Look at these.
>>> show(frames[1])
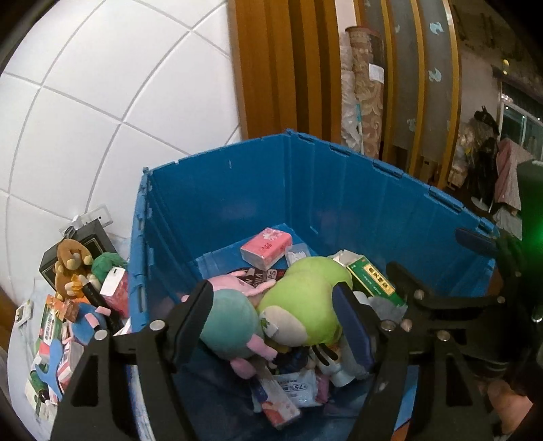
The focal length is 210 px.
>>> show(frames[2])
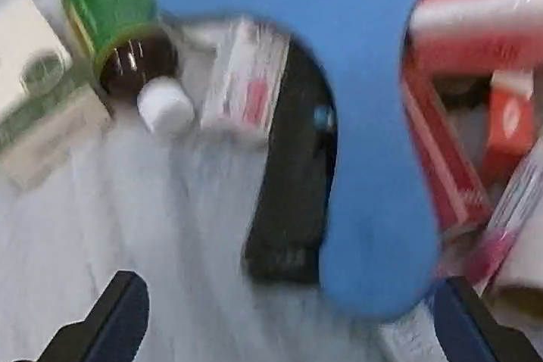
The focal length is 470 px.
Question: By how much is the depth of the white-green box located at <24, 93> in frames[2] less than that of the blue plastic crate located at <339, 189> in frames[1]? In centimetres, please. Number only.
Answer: 17.3

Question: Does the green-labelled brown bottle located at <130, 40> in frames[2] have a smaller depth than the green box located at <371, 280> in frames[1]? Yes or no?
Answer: yes

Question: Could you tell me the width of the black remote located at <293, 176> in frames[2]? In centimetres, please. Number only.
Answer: 3.4

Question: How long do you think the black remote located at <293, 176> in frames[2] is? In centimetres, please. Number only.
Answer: 11.5

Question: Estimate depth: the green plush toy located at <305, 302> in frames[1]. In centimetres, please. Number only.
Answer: 26.1

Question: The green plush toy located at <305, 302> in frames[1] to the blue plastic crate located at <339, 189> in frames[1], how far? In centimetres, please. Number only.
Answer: 26.2

